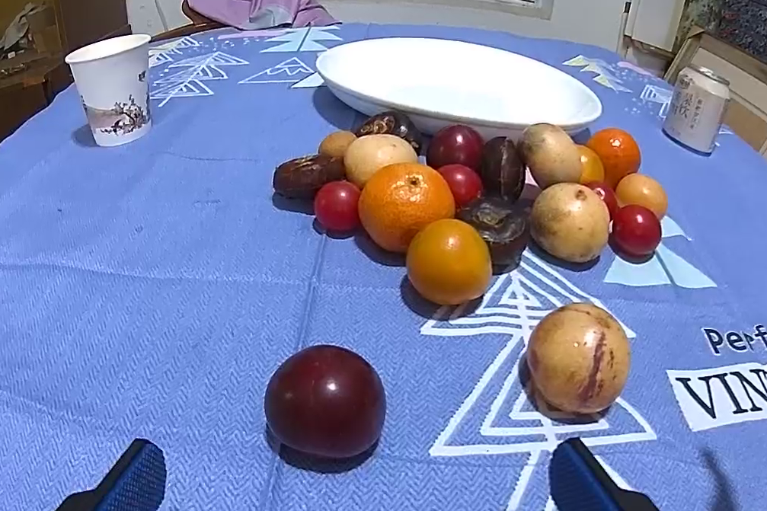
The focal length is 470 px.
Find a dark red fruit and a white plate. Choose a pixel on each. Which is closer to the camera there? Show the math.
Dark red fruit: pixel (323, 397), depth ≈ 13.8 cm
White plate: pixel (441, 81), depth ≈ 42.5 cm
Comparison: 13.8 < 42.5
Closer: dark red fruit
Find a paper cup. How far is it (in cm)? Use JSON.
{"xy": [111, 68], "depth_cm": 28.6}
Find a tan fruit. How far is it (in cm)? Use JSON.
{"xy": [576, 356], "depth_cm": 15.5}
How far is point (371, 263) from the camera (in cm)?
23.2
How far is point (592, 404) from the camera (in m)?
0.157
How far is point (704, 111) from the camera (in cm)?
35.2
